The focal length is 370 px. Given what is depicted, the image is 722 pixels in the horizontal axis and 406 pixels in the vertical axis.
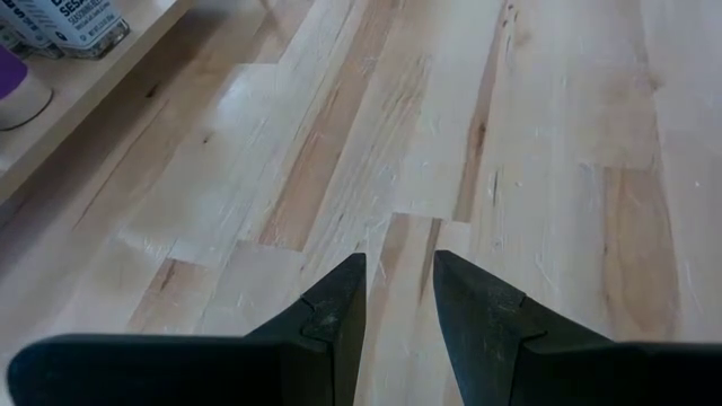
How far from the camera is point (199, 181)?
0.253 metres

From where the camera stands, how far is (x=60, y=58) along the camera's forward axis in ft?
0.976

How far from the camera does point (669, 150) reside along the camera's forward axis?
0.193 meters

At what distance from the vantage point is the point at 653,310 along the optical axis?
0.509ft

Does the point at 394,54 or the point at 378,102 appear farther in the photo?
the point at 394,54

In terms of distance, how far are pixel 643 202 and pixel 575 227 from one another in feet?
0.119

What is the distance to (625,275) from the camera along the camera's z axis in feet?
0.542

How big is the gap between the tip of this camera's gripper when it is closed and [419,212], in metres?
0.098

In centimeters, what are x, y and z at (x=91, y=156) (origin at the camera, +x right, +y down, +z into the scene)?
(-22.0, -4.0, 29.3)

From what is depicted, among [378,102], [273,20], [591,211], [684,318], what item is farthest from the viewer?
[273,20]

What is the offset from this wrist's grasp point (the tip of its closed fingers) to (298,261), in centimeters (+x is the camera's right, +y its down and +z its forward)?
(-4.6, 1.2, 9.4)

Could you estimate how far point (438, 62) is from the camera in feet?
0.876

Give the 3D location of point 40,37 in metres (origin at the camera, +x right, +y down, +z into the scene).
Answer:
(-0.256, -0.133, 0.287)

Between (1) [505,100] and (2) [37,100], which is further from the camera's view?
(2) [37,100]

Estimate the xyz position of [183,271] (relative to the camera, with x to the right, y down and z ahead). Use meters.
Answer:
(-0.107, 0.039, 0.215)

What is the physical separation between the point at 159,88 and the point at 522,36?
1.002 ft

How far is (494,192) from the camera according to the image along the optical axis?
0.201 m

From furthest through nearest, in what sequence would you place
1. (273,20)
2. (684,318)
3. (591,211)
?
1. (273,20)
2. (591,211)
3. (684,318)

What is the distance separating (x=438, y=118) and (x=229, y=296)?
0.547 feet

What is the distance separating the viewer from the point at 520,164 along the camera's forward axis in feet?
0.680

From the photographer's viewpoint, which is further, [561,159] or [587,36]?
[587,36]

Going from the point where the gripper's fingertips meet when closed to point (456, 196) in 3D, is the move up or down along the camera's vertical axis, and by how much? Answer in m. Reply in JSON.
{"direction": "up", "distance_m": 0.024}

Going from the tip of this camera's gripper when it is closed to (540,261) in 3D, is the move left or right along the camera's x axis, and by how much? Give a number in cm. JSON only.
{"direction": "right", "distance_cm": 7.6}

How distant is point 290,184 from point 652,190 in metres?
0.200

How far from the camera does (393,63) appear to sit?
0.277m

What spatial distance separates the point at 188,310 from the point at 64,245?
0.121 m

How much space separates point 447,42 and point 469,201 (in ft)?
0.473
